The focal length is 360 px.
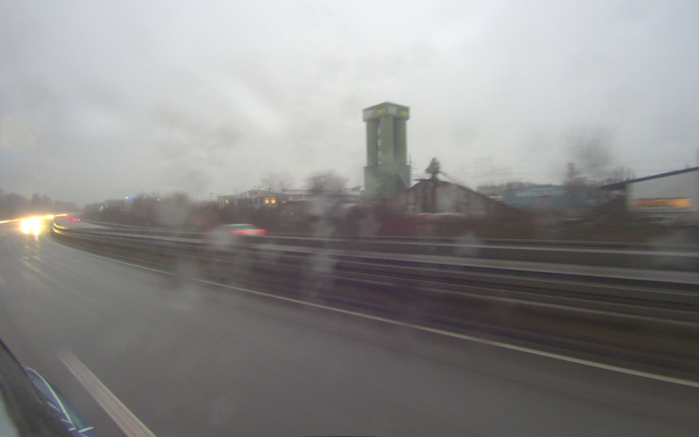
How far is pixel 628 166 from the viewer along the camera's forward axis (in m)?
19.2

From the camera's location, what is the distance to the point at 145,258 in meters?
14.4

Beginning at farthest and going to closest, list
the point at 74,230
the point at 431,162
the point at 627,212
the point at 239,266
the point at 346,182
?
the point at 431,162 → the point at 346,182 → the point at 74,230 → the point at 627,212 → the point at 239,266

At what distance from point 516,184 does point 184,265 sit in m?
18.3

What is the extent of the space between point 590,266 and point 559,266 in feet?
1.23

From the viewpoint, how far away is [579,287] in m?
4.78

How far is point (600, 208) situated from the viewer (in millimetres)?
20102

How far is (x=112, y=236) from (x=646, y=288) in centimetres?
2344

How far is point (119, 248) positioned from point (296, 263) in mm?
16040

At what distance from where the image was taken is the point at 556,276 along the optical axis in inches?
214

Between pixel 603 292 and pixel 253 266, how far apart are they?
8.58m

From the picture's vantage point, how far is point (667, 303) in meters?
4.21

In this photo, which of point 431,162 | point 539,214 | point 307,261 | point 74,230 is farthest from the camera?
point 431,162

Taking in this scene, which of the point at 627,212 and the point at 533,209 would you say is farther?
the point at 533,209

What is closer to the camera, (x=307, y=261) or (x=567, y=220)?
(x=307, y=261)

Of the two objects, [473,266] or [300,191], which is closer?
[473,266]

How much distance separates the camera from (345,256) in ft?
27.7

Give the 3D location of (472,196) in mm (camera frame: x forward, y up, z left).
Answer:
(69944, 3798, -24661)

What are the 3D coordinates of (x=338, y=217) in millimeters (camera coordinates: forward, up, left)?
(33914, -70, 503)

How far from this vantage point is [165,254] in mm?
15685

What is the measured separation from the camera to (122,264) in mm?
13654

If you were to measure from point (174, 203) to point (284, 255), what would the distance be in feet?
196

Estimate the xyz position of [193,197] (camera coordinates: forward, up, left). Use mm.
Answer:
(67499, 3600, 28073)
